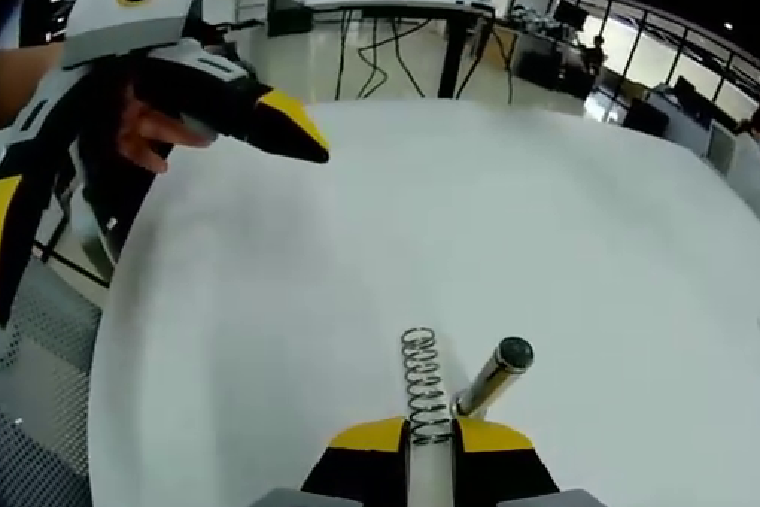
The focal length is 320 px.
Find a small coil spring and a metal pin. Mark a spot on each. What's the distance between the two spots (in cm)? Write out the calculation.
Small coil spring: at (428, 403), depth ~ 12.8 cm
Metal pin: at (514, 355), depth ~ 8.5 cm
Gap in the image plane ~ 3.9 cm
Depth gap = 12.8 - 8.5 = 4.3 cm
Straight-line distance = sqrt(gap in the image plane**2 + depth gap**2) = sqrt(3.9**2 + 4.3**2) = 5.8 cm
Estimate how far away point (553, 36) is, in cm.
326.5
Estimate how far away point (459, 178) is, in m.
0.251
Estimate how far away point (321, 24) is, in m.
3.348
